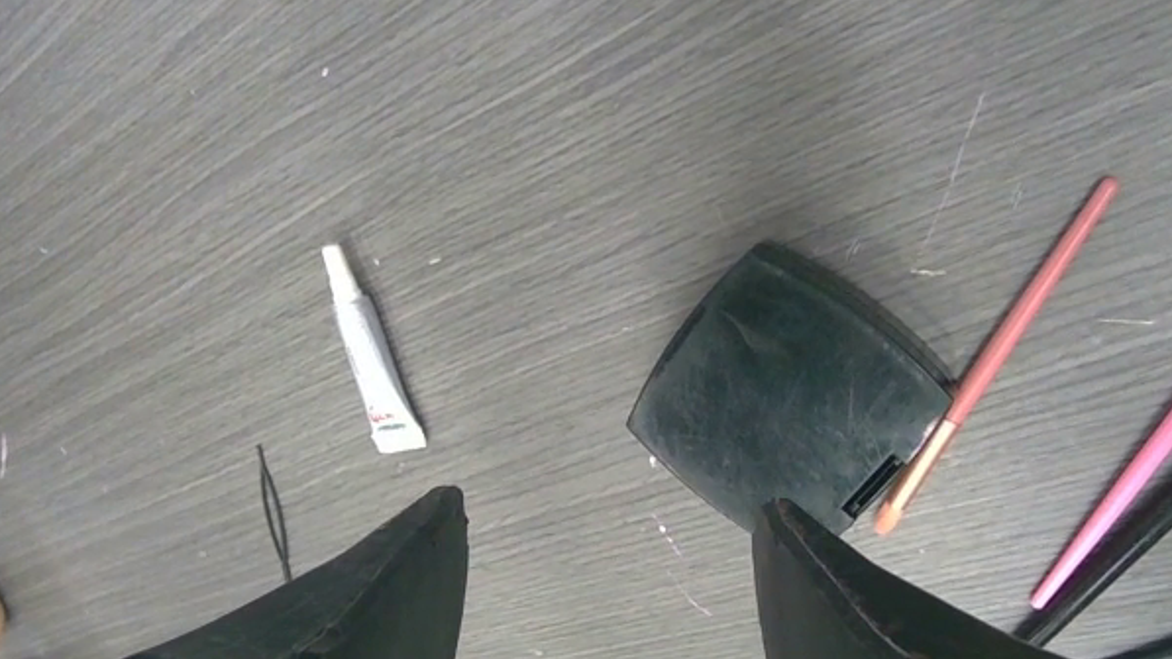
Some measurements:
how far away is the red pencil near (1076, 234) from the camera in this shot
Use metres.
Around 0.19 m
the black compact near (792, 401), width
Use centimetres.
Around 7 cm
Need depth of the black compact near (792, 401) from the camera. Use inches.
Around 8 in
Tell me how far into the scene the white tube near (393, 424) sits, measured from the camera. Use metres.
Around 0.28 m
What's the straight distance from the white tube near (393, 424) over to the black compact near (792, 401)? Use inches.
Around 5 in
